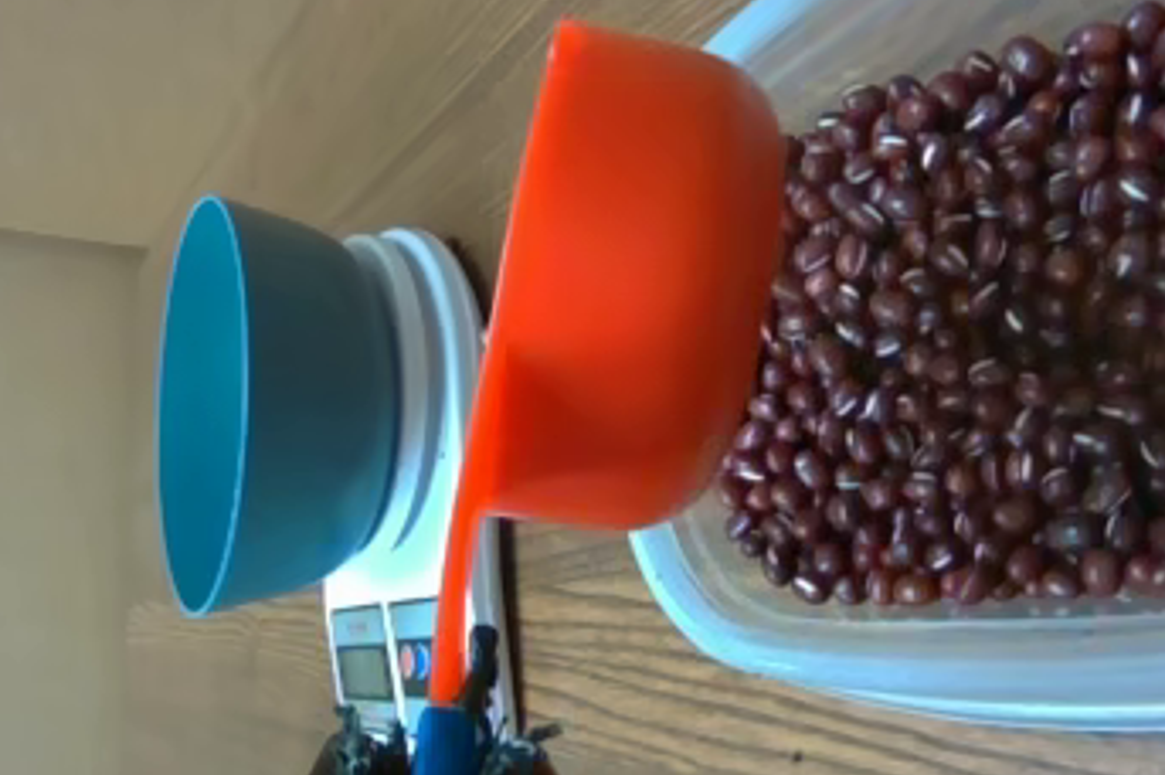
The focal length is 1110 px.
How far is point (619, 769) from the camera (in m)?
0.345
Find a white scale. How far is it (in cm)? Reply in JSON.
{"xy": [385, 586], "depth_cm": 46.4}
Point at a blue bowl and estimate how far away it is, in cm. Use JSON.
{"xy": [280, 345], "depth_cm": 37.5}
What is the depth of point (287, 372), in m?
0.375
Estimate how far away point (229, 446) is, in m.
0.515
